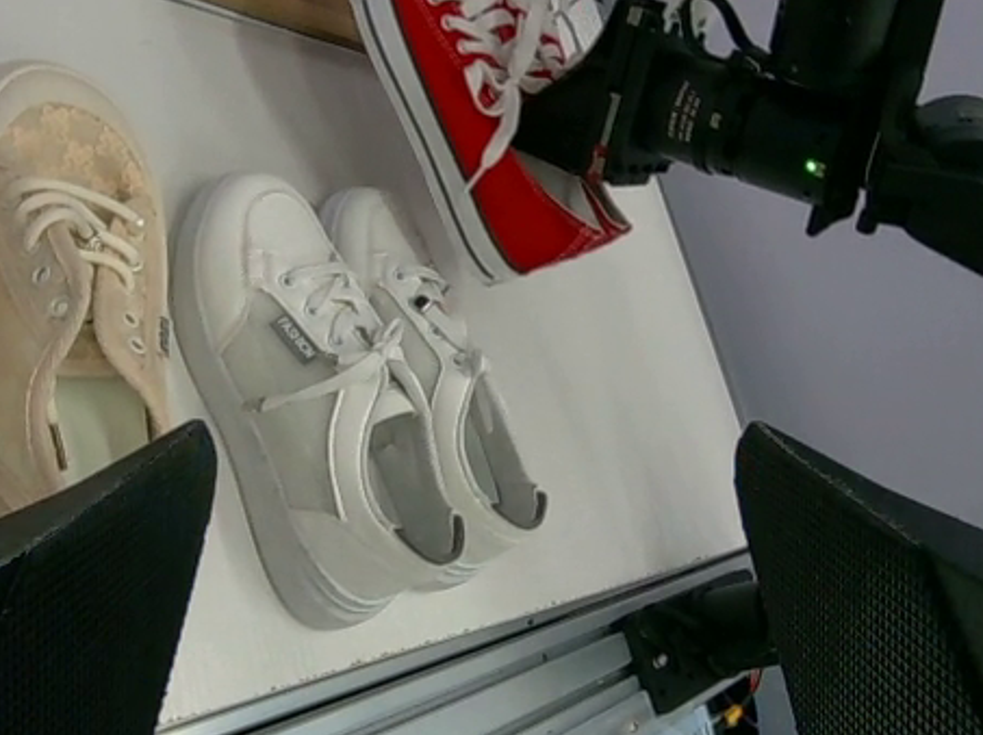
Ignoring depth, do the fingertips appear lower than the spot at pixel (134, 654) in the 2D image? no
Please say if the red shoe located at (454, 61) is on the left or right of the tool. left
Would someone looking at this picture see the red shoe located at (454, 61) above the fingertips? yes
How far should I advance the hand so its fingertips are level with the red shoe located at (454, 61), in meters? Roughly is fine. 0.34 meters
